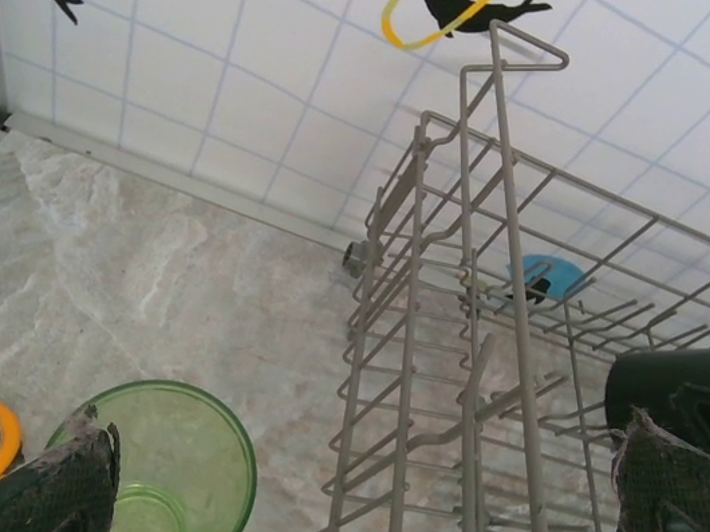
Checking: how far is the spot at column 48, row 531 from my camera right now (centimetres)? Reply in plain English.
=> The distance between the lens and the spot at column 48, row 531 is 7.5cm.
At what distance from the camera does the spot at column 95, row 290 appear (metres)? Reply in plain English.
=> The range from the camera to the spot at column 95, row 290 is 0.392m.
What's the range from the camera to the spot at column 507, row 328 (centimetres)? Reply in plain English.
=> Relative to the camera, the spot at column 507, row 328 sits at a depth of 52.9cm.
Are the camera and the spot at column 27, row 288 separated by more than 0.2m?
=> Yes
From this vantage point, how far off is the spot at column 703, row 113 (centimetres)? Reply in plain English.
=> The distance between the lens and the spot at column 703, row 113 is 40.7cm.
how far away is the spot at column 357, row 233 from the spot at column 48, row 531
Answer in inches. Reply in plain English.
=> In the real scene, the spot at column 48, row 531 and the spot at column 357, row 233 are separated by 19.0in, point to point.
